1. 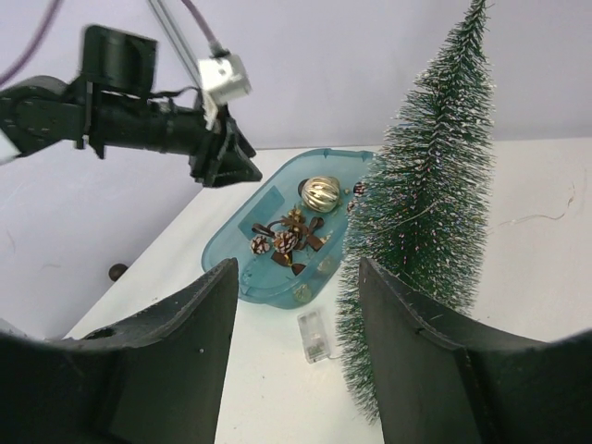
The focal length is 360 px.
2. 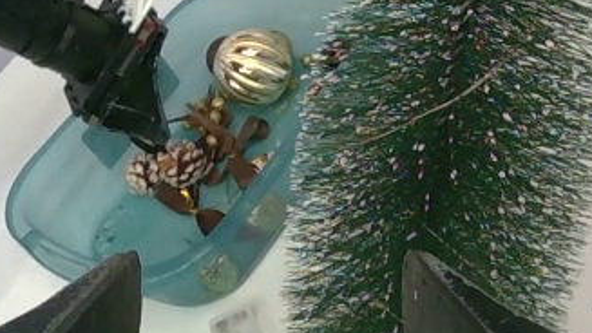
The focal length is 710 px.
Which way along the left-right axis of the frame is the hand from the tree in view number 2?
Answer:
left
